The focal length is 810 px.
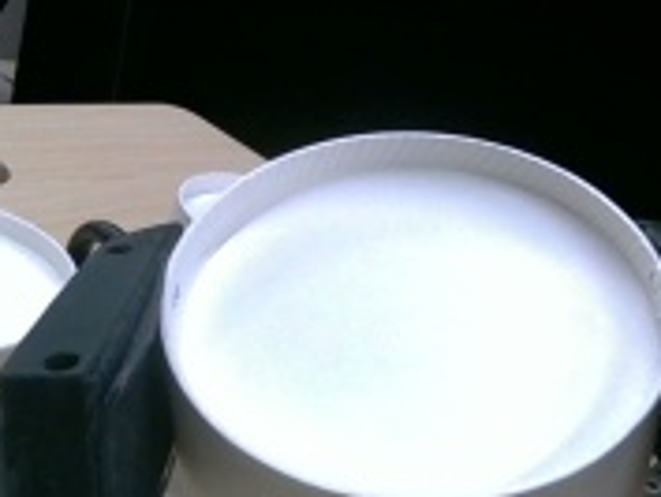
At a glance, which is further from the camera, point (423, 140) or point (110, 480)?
point (423, 140)

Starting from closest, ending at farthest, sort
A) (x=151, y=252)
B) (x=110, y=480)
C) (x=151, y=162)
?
(x=110, y=480)
(x=151, y=252)
(x=151, y=162)

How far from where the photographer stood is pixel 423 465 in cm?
7.7

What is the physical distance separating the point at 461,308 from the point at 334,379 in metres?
0.02

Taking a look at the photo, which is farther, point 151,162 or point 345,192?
point 151,162

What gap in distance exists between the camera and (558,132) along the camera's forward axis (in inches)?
44.11

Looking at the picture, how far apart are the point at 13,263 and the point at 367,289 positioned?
0.09 meters

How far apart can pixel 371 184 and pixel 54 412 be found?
0.05 metres

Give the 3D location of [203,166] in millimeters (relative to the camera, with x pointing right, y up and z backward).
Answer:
(-96, 62, -611)

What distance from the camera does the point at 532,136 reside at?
114.1 centimetres

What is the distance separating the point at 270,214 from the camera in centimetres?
9.6

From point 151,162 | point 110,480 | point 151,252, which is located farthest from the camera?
point 151,162

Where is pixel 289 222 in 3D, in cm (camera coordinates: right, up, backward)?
(-0.5, 0.3, -9.5)

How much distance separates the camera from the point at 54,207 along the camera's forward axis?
1.558 ft

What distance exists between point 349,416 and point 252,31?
1382 mm

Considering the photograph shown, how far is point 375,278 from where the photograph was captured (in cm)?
9.0

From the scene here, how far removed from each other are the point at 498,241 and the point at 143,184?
0.48 meters

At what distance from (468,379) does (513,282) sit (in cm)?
1.3

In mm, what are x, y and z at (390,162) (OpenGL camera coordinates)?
(7, 11, -99)

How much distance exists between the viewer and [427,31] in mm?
1210

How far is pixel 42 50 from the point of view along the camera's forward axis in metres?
1.50

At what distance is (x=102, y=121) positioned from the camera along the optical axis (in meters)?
0.62
